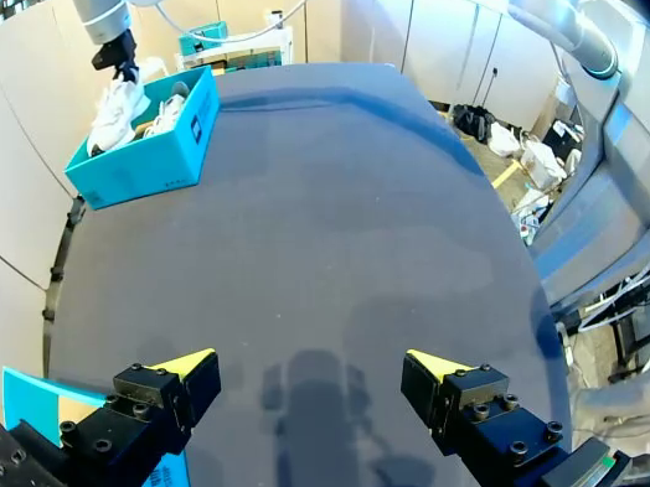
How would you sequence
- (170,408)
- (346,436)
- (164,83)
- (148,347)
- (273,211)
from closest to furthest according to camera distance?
(170,408), (346,436), (148,347), (273,211), (164,83)

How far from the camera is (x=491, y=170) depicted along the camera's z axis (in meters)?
1.77

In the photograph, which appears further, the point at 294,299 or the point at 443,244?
the point at 443,244

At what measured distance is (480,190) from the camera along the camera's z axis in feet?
1.63

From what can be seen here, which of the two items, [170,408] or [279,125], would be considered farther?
[279,125]

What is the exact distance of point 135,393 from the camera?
0.181 feet

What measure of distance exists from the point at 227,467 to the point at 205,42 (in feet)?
6.66

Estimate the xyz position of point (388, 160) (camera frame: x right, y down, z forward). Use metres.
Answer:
(0.136, -0.176, 0.526)

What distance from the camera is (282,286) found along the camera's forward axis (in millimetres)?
368

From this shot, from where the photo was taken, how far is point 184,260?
0.38 metres

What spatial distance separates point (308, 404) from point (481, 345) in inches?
10.48

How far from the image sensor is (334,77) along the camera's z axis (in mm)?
772

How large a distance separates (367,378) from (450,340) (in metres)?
0.13

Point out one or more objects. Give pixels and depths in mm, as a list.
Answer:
- shoe [118, 105]: 381 mm

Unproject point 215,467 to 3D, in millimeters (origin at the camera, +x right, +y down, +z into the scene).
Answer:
(-138, 288, 222)

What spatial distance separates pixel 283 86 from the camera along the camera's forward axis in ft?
2.38

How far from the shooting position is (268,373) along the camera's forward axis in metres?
0.30

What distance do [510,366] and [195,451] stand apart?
1.559 feet
